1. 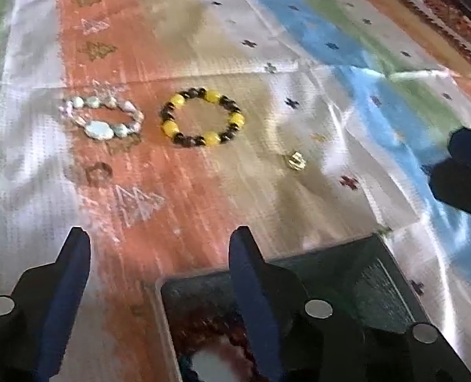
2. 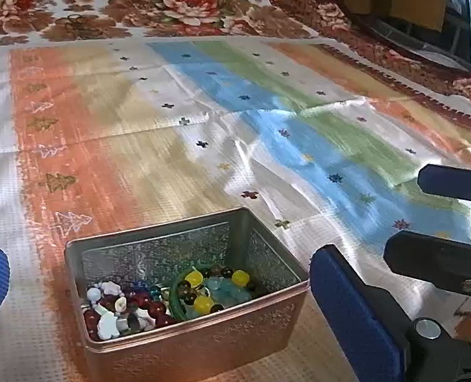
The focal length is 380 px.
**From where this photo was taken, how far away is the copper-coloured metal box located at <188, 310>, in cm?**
25.5 cm

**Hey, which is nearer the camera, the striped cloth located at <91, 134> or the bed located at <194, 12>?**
the striped cloth

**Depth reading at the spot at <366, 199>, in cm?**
44.9 cm

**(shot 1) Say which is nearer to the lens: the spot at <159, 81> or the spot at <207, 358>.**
the spot at <207, 358>

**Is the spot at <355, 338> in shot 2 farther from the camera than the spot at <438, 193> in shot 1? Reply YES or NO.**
NO

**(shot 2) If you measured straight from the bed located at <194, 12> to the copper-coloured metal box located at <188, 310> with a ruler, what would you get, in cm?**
99.4 cm

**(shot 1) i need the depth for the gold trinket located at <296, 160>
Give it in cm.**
34.4 cm

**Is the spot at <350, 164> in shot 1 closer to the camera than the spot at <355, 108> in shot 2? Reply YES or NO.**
YES

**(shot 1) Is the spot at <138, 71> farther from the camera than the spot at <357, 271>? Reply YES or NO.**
YES

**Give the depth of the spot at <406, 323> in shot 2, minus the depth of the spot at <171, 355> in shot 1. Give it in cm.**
-6.9 cm

